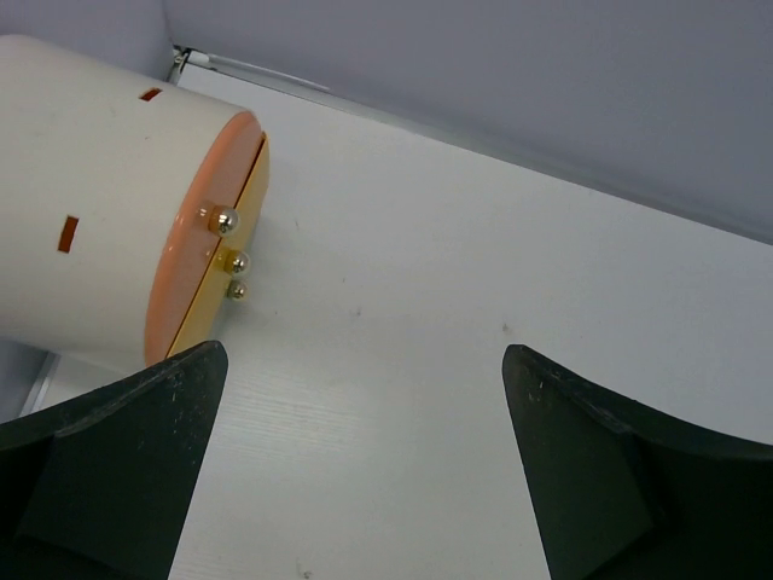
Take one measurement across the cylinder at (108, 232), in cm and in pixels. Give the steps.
True size ≈ 19.8 cm
Edge pixels: (83, 358), (141, 76)
Size in pixels = √((141 - 83)² + (358 - 76)²) = 288 px
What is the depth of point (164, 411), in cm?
10.9
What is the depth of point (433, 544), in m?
0.49
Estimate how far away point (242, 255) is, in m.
0.39
